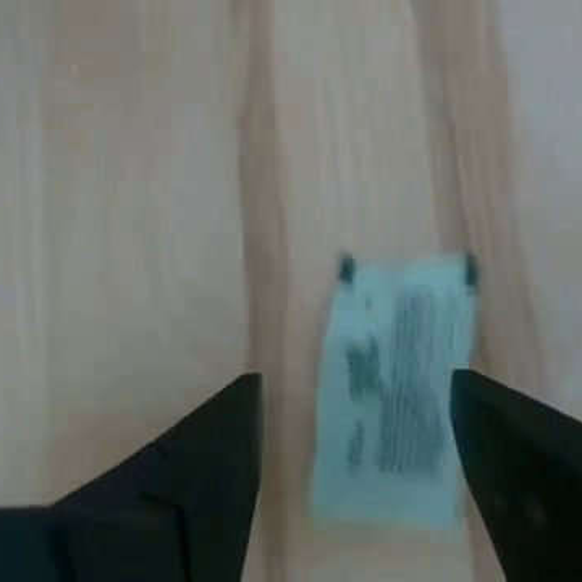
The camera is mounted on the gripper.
Q: lateral offset of the sachet at pixel x=395, y=385 from the end effector's fingertips. In mm, please. Number only. Count right as positive.
10
How far ahead of the fingertips is the sachet at pixel x=395, y=385, measured along the gripper's pointing direction in mm? Number only.
7
